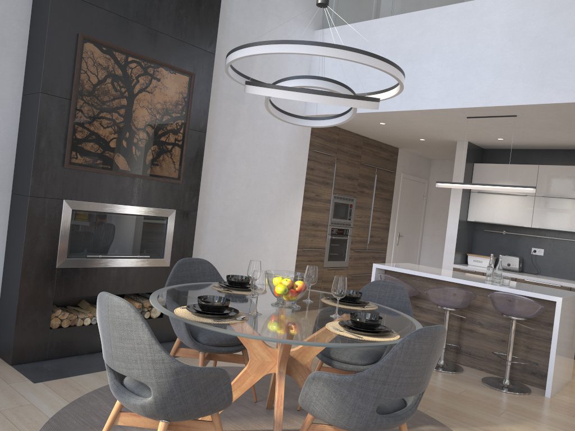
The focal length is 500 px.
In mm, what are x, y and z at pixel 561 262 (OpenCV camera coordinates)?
(3488, 603, 6332)

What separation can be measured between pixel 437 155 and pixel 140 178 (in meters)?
5.55

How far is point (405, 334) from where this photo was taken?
245 cm

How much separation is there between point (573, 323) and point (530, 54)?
97.7 inches

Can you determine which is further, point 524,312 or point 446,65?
point 446,65

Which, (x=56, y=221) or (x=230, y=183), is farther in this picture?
(x=230, y=183)

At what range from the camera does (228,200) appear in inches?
210

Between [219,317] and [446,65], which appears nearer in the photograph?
[219,317]

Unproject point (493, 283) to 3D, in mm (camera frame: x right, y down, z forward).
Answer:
(1960, 644, 4743)

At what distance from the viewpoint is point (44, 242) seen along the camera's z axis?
3.61 metres

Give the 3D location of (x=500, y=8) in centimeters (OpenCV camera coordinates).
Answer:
(199, -194, 467)

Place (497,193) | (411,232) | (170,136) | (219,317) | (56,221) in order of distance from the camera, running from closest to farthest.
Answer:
(219,317) < (56,221) < (170,136) < (497,193) < (411,232)

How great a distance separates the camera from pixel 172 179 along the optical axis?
14.3 ft

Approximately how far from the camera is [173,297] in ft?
8.90

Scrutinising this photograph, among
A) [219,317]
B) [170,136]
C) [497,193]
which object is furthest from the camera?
[497,193]

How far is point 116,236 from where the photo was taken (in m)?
4.05

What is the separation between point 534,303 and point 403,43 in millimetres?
2937

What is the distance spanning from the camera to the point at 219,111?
5.13 metres

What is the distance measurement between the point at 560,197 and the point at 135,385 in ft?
18.6

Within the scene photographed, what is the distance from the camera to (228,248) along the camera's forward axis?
17.7 feet

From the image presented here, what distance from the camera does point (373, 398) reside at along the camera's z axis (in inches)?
82.1

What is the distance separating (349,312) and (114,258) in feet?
7.00

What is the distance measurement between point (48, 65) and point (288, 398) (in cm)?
289
